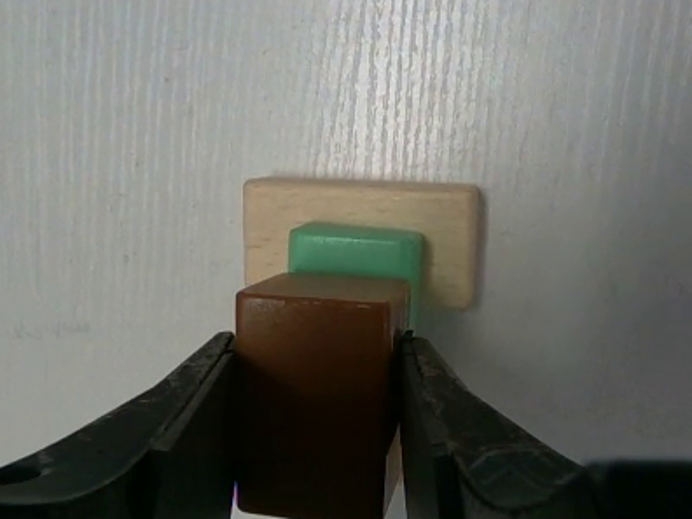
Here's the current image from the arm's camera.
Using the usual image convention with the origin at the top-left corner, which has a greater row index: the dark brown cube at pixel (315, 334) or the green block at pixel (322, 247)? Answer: The dark brown cube.
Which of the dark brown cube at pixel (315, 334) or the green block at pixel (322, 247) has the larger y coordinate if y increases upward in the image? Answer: The green block.
